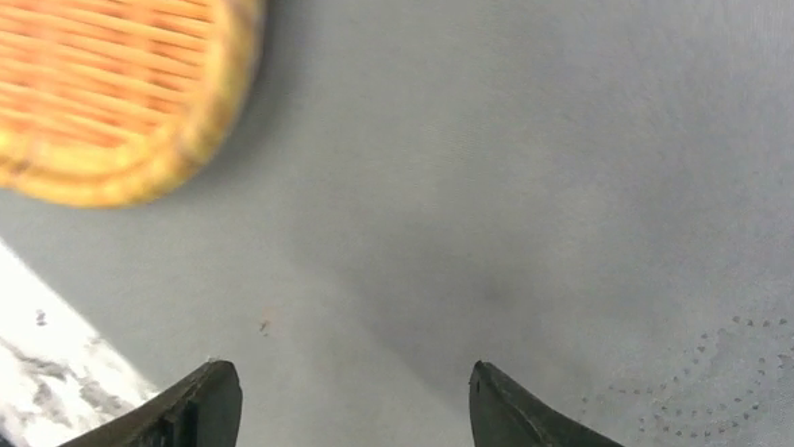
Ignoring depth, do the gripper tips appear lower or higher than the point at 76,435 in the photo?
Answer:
In the photo, the gripper tips appear higher than the point at 76,435.
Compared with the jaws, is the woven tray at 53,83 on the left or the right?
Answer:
For the woven tray at 53,83, it's left.
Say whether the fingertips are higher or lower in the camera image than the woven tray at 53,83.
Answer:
In the camera image, the fingertips appear lower than the woven tray at 53,83.
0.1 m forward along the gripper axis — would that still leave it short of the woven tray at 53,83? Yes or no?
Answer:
no
